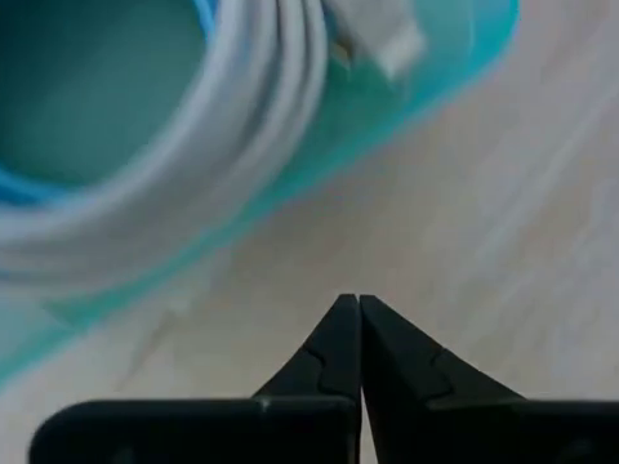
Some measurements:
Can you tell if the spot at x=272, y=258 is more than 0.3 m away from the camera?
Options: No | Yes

No

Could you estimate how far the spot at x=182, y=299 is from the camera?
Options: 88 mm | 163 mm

163 mm

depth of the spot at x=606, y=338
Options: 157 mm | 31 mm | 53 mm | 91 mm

157 mm

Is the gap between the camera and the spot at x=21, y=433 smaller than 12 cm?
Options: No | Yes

No

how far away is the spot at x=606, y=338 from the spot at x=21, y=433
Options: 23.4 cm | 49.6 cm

23.4 cm

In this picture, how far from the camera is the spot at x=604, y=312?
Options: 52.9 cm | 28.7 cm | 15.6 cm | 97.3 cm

15.6 cm

